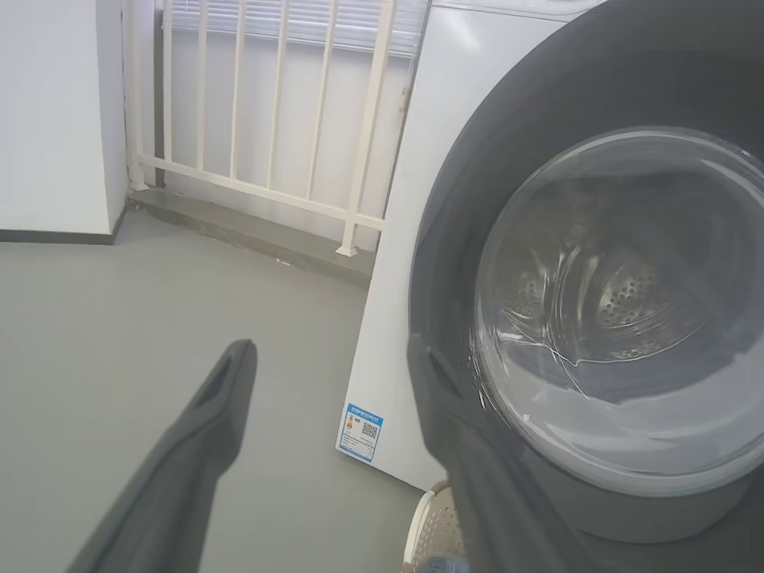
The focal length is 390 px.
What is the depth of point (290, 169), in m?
1.64
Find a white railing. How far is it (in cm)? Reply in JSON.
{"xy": [274, 119], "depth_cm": 156.2}
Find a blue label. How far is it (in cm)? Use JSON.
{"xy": [361, 430], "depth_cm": 69.5}
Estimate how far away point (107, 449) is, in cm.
67.9
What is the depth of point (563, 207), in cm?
47.2
